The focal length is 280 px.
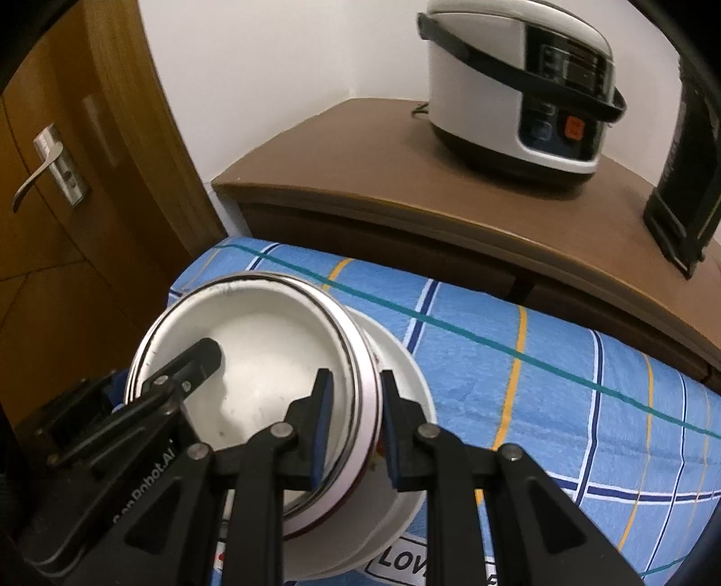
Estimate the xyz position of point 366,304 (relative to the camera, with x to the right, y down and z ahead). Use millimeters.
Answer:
(11, -3, 213)

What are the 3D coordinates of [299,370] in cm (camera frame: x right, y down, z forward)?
(-2.6, 3.1, 13.5)

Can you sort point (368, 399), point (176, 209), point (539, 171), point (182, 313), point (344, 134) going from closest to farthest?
point (368, 399) → point (182, 313) → point (539, 171) → point (176, 209) → point (344, 134)

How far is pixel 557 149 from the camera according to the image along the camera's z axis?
6.33 inches

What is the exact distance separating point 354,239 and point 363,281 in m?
0.066

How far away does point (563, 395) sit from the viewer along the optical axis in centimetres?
14.8

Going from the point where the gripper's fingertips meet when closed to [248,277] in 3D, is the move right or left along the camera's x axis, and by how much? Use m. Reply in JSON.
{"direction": "left", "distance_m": 0.050}

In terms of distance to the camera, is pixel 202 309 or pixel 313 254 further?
pixel 313 254

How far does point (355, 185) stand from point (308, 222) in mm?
72

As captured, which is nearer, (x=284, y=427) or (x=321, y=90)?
(x=284, y=427)

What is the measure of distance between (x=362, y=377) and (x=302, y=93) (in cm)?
47.5

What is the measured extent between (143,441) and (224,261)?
232 millimetres

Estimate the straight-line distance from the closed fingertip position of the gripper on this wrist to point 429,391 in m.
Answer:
0.059

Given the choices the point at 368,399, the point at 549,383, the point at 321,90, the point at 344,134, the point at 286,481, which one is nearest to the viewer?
the point at 286,481

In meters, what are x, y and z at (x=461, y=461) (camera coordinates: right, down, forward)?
(0.029, 0.041, 0.062)

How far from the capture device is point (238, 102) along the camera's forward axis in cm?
26.9

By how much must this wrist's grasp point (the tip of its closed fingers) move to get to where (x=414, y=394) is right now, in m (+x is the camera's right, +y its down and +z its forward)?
(0.038, 0.017, 0.035)

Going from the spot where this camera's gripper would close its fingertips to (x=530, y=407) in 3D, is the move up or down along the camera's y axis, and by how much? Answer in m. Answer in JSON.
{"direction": "down", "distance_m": 0.030}

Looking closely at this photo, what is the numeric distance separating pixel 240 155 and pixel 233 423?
1.135 ft

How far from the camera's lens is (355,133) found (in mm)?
325

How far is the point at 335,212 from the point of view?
0.833 ft

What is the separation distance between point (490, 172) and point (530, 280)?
0.395 feet

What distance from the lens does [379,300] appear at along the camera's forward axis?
0.700ft

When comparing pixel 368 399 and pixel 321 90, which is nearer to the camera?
pixel 368 399

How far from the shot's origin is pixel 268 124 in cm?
33.5

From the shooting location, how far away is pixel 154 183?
0.731 feet

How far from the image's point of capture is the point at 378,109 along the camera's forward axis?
39.5 cm
